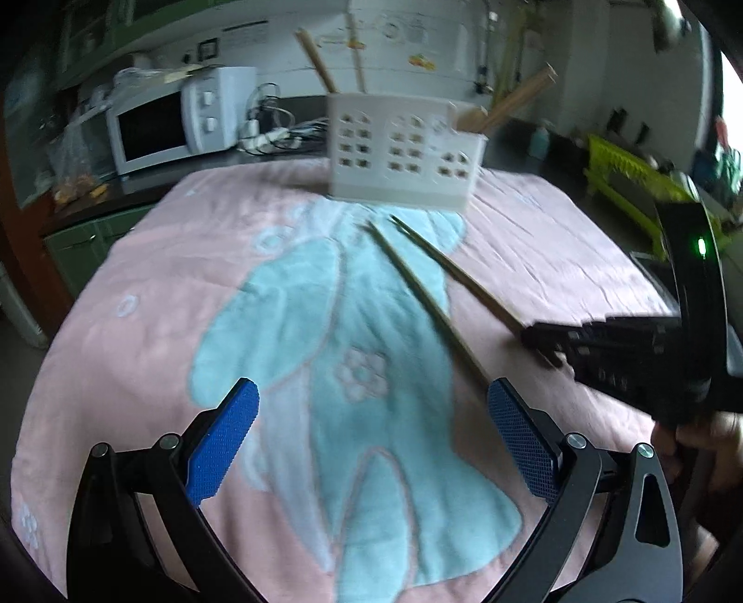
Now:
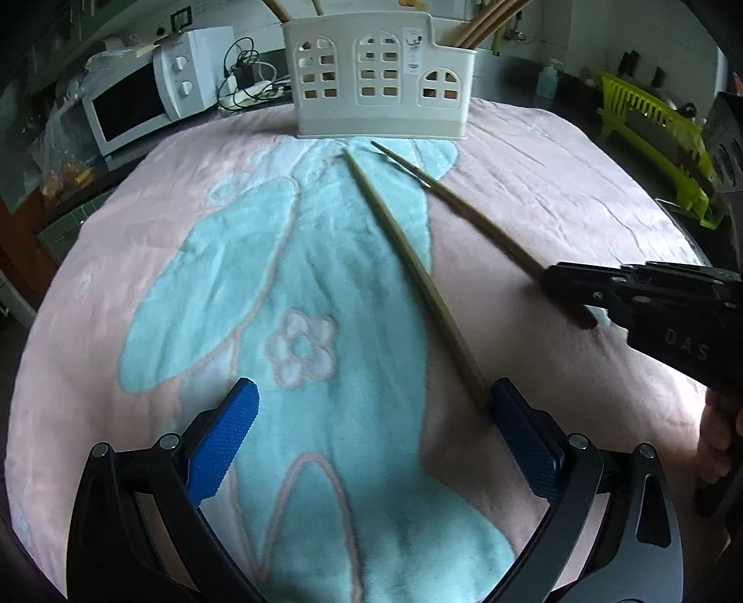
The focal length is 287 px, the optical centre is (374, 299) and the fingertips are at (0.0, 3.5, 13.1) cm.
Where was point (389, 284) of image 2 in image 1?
[422, 332]
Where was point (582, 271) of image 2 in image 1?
[549, 329]
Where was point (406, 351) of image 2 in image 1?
[438, 377]
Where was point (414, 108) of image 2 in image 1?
[431, 184]
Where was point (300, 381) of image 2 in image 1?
[363, 397]
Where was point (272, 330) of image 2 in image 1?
[338, 361]
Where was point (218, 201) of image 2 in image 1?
[268, 250]
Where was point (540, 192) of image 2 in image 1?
[528, 261]
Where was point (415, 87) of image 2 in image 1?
[434, 166]
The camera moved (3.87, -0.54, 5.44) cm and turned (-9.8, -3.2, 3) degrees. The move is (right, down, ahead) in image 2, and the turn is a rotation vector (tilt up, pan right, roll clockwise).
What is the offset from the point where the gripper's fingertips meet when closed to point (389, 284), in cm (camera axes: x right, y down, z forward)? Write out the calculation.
Same point in image 1: (422, 332)
Lens distortion: small
Corrected for the turn = (422, 332) rotated by (9.8, 3.2, -3) degrees = (439, 280)
Disparity in x = 439 − 389 = 50 px
Pixels from centre = 439 − 374 = 65 px
Depth = (focal length × move right − pixels from centre × move ahead) / disparity = (287 × 3.87 − 65 × 5.44) / 50 = (1110.69 − 353.6) / 50 = 757.09 / 50 = 15.1 cm
Right of the camera = (x − centre x) × depth / focal length = (389 − 374) × 15.1 / 287 = 0.8 cm
Down from the camera = (y − centre y) × depth / focal length = (284 − 299) × 15.1 / 287 = -0.8 cm
From the fingertips = (right, down, depth) − fingertips = (0.8, -0.8, 15.1) − (0.0, 3.5, 13.1) = (0.8, -4.3, 2.0) cm
If I closed now, would that point be between the fingertips? no
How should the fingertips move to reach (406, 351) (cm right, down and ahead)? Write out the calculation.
Same point in image 1: (438, 377)
Lens distortion: small
Corrected for the turn = (438, 377) rotated by (9.8, 3.2, -3) degrees = (456, 323)
Disparity in x = 456 − 406 = 50 px
Pixels from centre = 456 − 374 = 82 px
Depth = (focal length × move right − pixels from centre × move ahead) / disparity = (287 × 3.87 − 82 × 5.44) / 50 = (1110.69 − 446.08) / 50 = 664.61 / 50 = 13.3 cm
Right of the camera = (x − centre x) × depth / focal length = (406 − 374) × 13.3 / 287 = 1.5 cm
Down from the camera = (y − centre y) × depth / focal length = (351 − 299) × 13.3 / 287 = 2.4 cm
From the fingertips = (right, down, depth) − fingertips = (1.5, 2.4, 13.3) − (0.0, 3.5, 13.1) = (1.5, -1.1, 0.2) cm
If I closed now, would that point be between the fingertips? yes
